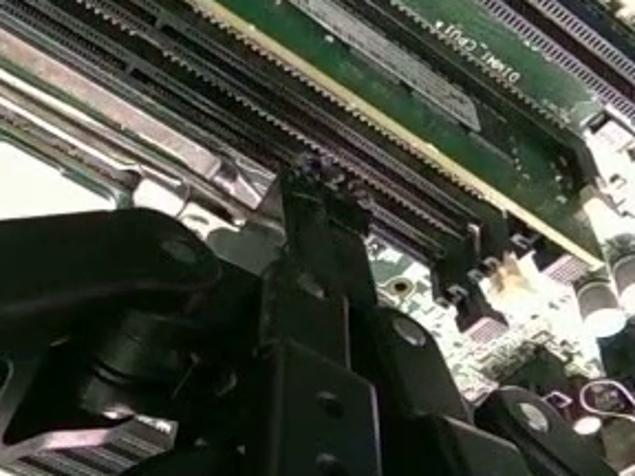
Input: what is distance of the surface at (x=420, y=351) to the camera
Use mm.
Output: Approximately 124 millimeters.
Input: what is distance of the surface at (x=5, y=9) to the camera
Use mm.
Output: Approximately 141 millimeters.
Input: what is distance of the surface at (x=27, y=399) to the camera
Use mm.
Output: Approximately 98 millimeters.
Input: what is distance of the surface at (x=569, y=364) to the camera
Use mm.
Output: Approximately 200 millimeters.
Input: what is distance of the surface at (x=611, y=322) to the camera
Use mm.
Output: Approximately 180 millimeters.
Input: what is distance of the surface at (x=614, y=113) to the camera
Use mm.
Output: Approximately 158 millimeters.
